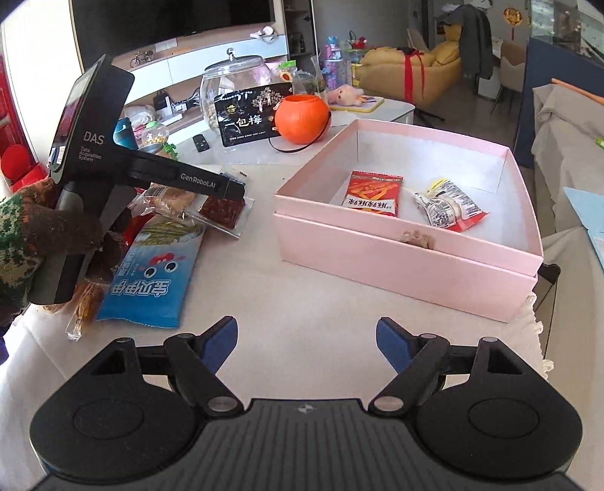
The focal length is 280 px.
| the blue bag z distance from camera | 22.9 cm |
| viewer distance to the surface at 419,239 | 16.9 cm |
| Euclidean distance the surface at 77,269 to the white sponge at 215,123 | Not in this picture |
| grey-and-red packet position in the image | 449,206 |
